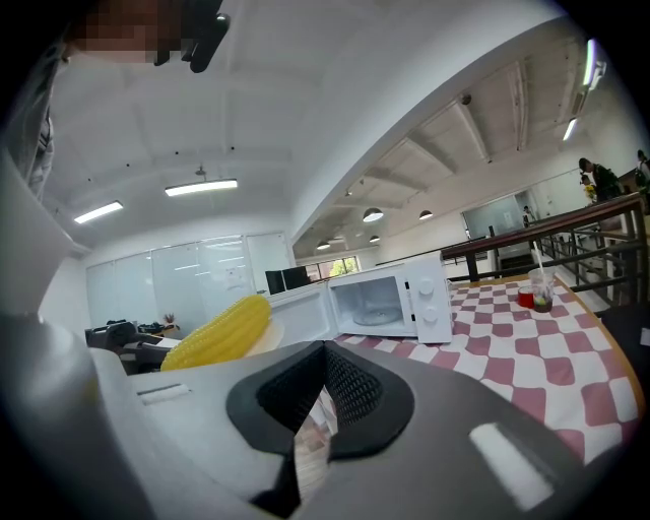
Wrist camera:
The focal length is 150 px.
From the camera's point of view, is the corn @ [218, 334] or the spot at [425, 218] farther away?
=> The spot at [425, 218].
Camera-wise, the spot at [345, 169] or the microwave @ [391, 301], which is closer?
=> The microwave @ [391, 301].
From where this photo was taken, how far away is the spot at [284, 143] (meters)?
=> Roughly 2.587 m.
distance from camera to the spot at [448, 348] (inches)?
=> Roughly 12.2 in.
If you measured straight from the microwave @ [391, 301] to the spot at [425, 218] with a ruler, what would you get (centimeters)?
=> Roughly 579.7 cm.
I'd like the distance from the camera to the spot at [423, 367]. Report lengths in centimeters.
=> Roughly 6.4 cm.
